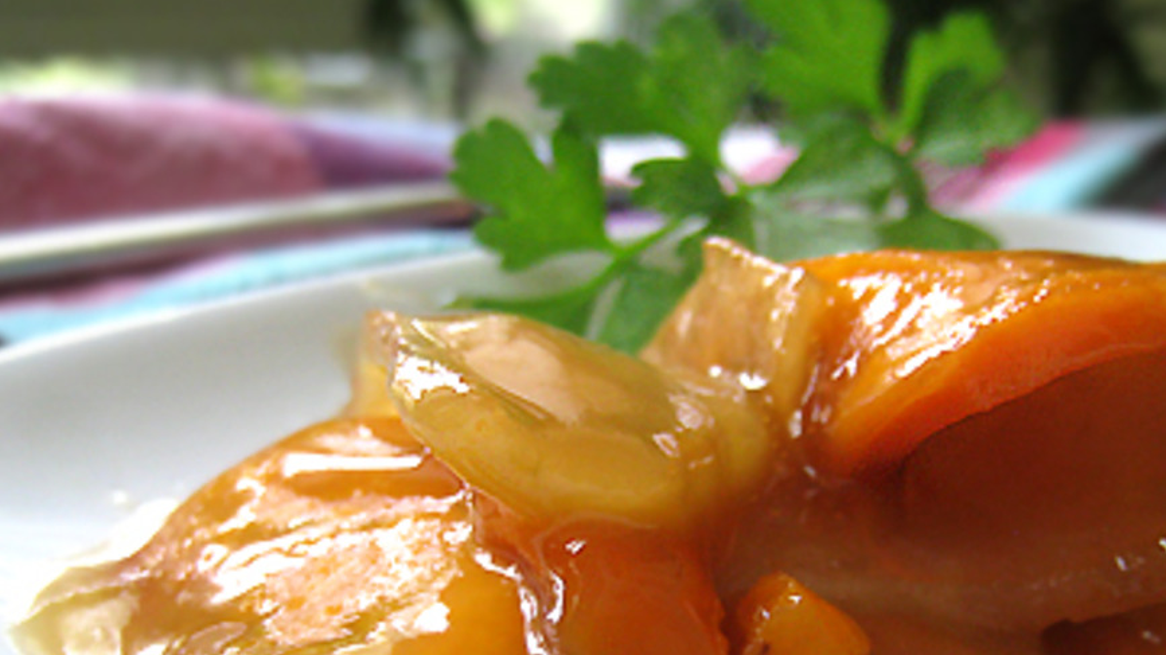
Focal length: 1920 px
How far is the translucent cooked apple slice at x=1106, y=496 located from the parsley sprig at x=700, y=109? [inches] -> 3.2
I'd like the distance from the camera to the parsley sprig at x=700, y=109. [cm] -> 22.1
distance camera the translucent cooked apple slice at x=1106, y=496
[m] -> 0.161
